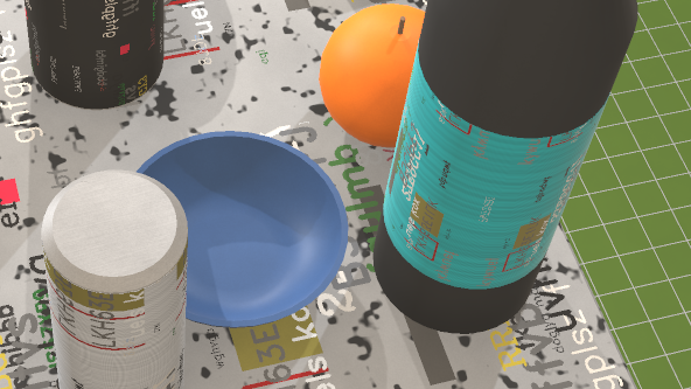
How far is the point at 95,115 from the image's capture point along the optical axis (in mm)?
733

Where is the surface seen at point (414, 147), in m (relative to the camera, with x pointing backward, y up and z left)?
(-0.603, 0.019, -0.028)

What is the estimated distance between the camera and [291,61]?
76.4 cm

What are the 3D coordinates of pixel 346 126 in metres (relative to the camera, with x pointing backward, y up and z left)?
(-0.714, 0.032, 0.000)

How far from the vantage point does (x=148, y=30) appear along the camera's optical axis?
0.702 metres

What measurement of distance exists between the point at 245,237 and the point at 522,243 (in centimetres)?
13.8

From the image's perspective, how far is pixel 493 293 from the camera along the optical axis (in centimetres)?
65.8

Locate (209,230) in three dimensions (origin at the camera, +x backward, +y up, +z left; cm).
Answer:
(-69.7, -1.7, 6.3)

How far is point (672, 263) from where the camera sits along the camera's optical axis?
5.689 feet

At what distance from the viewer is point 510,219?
1.992 feet

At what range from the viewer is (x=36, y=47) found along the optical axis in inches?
27.92

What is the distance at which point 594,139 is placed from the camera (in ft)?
5.982

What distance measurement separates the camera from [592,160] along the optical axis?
5.922 feet
